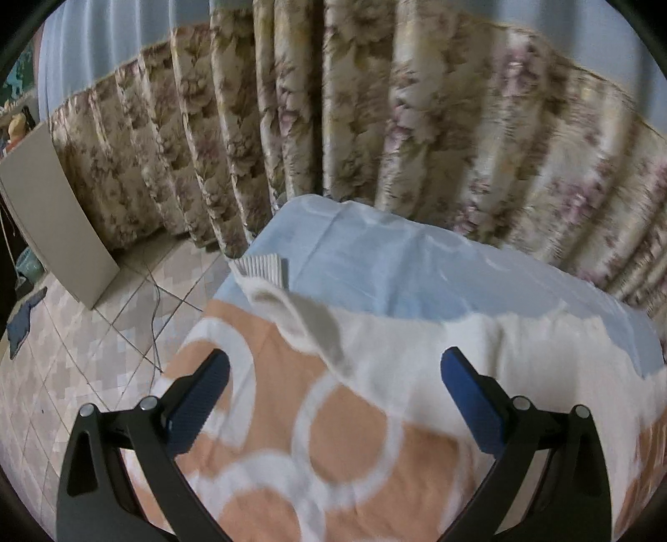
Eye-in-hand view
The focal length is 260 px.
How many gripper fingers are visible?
There are two gripper fingers visible.
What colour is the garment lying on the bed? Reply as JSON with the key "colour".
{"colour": "white"}
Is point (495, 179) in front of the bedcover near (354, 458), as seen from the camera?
no
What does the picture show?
A two-fingered gripper is held over a bed with a white garment lying on it, in a room with floral curtains and a tiled floor.
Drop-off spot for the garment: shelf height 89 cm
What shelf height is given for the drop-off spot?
The shelf height given is 89 cm.
